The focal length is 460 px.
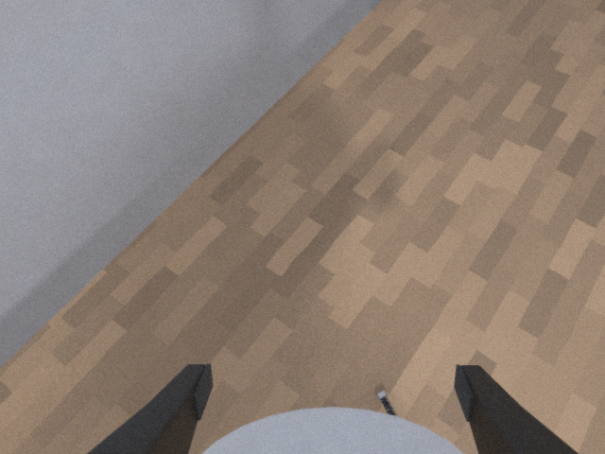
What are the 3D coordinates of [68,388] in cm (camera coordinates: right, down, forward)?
(-16.8, 11.6, 34.3)

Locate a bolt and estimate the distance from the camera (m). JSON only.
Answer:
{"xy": [385, 402], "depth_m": 0.311}

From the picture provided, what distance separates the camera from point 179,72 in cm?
70.0

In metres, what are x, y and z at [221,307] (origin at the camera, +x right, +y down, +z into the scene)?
(-0.062, 0.063, 0.362)

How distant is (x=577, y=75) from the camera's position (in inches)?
17.76

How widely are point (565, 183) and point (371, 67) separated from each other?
0.731 feet

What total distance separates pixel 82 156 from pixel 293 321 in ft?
1.450

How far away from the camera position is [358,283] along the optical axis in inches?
14.25

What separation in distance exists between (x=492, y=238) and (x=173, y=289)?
26.2 cm

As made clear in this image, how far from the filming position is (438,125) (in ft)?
1.424

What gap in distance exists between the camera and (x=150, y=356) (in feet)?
1.144

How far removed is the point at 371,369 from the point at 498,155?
8.93 inches

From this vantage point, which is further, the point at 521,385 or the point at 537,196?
the point at 537,196

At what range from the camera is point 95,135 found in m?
0.640

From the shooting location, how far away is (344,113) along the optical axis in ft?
1.481

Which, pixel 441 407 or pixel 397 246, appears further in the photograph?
pixel 397 246

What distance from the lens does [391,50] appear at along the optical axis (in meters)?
0.490
